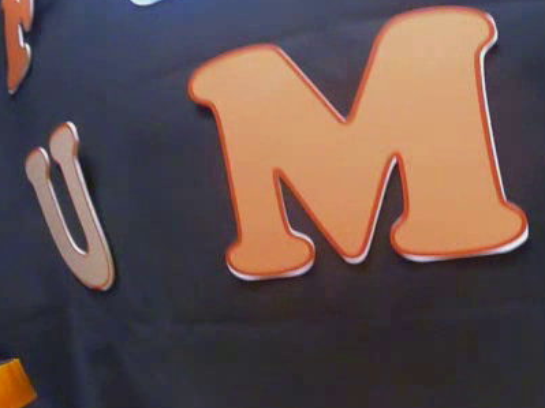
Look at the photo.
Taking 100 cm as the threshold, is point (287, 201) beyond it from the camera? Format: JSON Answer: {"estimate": false}
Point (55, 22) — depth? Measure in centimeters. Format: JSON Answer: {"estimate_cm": 63.3}
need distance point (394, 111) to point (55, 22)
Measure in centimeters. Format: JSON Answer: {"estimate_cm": 60.4}
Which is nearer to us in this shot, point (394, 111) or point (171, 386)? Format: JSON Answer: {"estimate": "point (394, 111)"}
